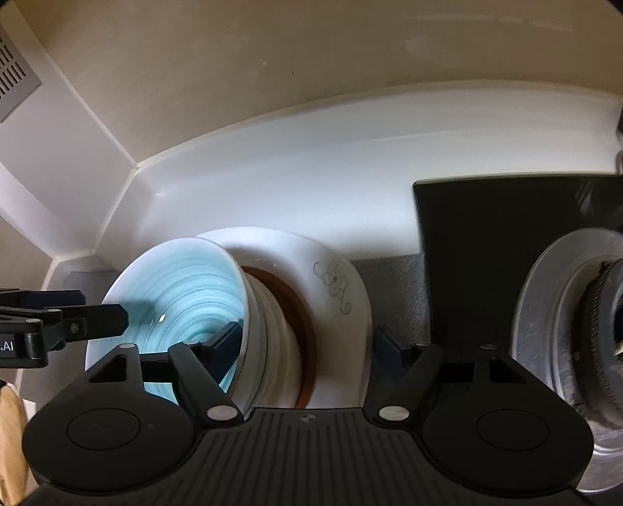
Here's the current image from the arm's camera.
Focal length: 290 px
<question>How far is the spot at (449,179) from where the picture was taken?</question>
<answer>23.4 centimeters</answer>
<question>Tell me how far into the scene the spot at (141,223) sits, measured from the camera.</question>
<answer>36.6 centimeters</answer>
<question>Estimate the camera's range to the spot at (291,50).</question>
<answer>22.4 centimeters</answer>
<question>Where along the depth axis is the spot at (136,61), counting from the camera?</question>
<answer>22.2 centimeters</answer>
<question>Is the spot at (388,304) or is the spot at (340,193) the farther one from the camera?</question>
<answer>the spot at (340,193)</answer>
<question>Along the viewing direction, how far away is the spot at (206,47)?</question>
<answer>22.0 centimeters</answer>
